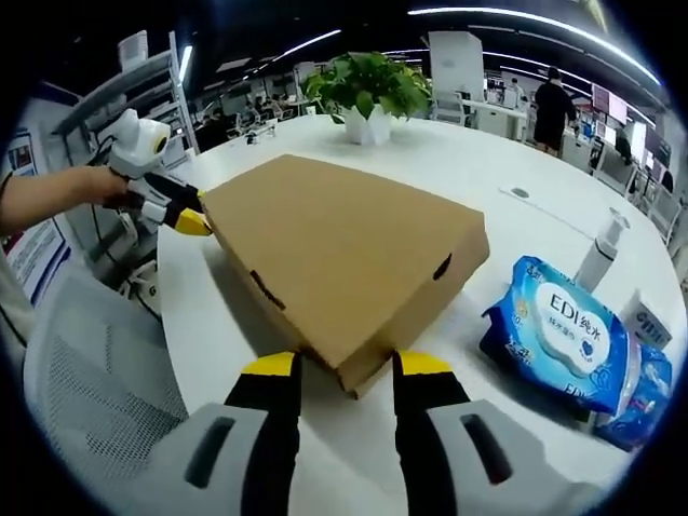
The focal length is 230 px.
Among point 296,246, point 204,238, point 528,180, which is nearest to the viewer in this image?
point 296,246

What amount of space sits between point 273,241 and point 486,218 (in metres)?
0.303

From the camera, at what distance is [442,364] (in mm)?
87

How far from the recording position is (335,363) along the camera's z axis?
92mm

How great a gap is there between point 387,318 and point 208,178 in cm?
77.8

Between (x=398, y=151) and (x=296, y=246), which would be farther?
(x=398, y=151)

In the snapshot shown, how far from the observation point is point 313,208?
18.3 cm

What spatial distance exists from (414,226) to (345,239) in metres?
0.048

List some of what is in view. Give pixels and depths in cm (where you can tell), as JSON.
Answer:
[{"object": "potted plant", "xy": [366, 91], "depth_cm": 46.7}, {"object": "mesh office chair", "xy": [91, 366]}]

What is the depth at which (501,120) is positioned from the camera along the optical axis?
1.910 meters

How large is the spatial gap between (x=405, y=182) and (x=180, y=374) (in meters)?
0.451

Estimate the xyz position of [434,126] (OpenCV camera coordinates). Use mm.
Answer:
(384, -554, 792)

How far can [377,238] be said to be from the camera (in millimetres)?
145

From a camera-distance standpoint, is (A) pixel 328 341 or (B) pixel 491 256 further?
(B) pixel 491 256

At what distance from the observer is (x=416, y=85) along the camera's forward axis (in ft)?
1.534

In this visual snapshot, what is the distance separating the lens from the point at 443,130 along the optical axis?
0.743 m

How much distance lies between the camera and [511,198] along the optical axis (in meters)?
0.331

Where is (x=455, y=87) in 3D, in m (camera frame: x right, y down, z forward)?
(2.501, -3.816, 3.589)
